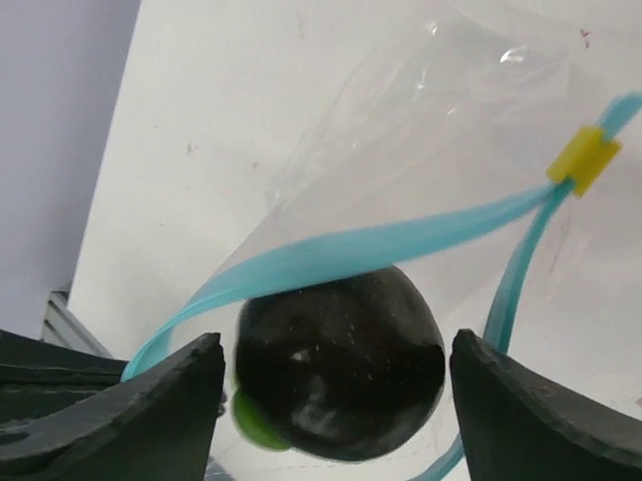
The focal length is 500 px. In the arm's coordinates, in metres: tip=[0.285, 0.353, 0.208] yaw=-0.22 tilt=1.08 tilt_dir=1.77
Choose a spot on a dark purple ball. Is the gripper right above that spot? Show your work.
Dark purple ball: pixel (341, 361)
Where the gripper would land: (336, 344)
Offset right in the image ≈ 0.011 m
Offset up in the image ≈ -0.004 m
Image right, in the arm's axes = (cos(yaw), sin(yaw)) = (cos(-0.22), sin(-0.22)) = (0.976, -0.218)
Image up, in the arm's axes = (-sin(yaw), cos(yaw)) = (0.218, 0.976)
Move = offset right * image right + offset up * image up = 0.011 * (0.976, -0.218) + (-0.004) * (0.218, 0.976) = (0.010, -0.006) m
Goal = tip + move = (0.285, 0.353) + (0.010, -0.006) = (0.295, 0.347) m
Distance to move = sqrt(0.010^2 + (-0.006)^2) = 0.012 m
Lined up (within 0.02 m)? 0.012 < 0.02, so yes
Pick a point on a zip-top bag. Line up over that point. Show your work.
Zip-top bag: pixel (406, 128)
Where the gripper would land: (336, 344)
Offset right in the image ≈ -0.080 m (measured in the arm's xy plane; from this camera angle, the point appears right of the landing spot)
Offset up in the image ≈ 0.138 m
Image right, in the arm's axes = (cos(yaw), sin(yaw)) = (cos(-0.22), sin(-0.22)) = (0.976, -0.218)
Image up, in the arm's axes = (-sin(yaw), cos(yaw)) = (0.218, 0.976)
Move = offset right * image right + offset up * image up = -0.080 * (0.976, -0.218) + 0.138 * (0.218, 0.976) = (-0.048, 0.152) m
Goal = tip + move = (0.285, 0.353) + (-0.048, 0.152) = (0.237, 0.505) m
Distance to move = sqrt((-0.048)^2 + 0.152^2) = 0.159 m
Lined up before the move (within 0.02 m)? 0.159 >= 0.02, so no
